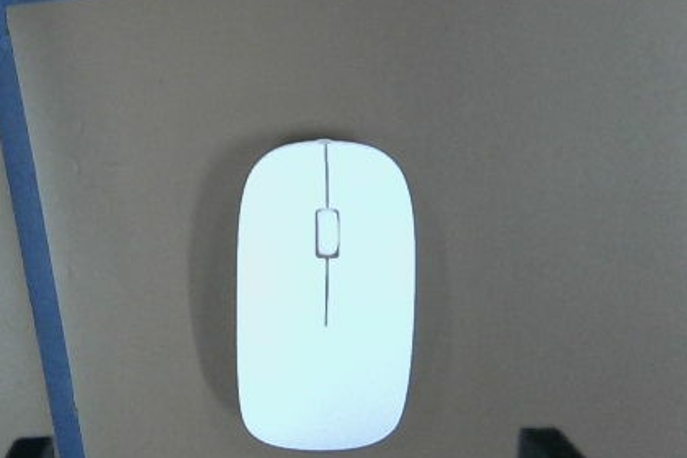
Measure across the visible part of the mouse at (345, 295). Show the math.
True span ≈ 5.7 cm
Endpoints: (236, 295), (414, 295)
Apparent span = 414 - 236 = 178 px
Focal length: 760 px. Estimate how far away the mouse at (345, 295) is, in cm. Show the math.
Distance = focal length · true span / apparent span = 760 · 5.7 / 178 = 24.3 cm
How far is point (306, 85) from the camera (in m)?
0.25
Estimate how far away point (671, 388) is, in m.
0.27
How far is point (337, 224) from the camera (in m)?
0.24
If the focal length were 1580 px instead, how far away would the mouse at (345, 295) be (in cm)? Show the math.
Distance = focal length · true span / apparent span = 1580 · 5.7 / 178 = 50.6 cm
